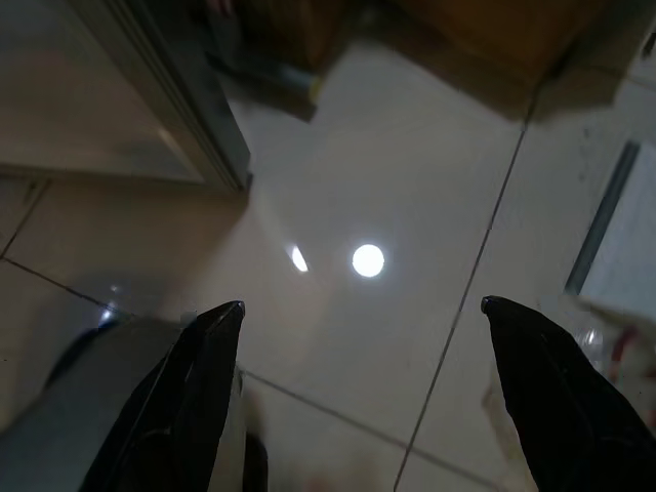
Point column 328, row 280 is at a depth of 51.7 cm.
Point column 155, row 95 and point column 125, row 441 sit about 28.6 cm from each other.
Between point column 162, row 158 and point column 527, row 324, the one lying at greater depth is point column 162, row 158.
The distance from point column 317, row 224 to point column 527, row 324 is 44.7 cm.
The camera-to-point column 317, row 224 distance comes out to 53.3 cm.
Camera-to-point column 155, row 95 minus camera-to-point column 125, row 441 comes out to 23.6 cm.
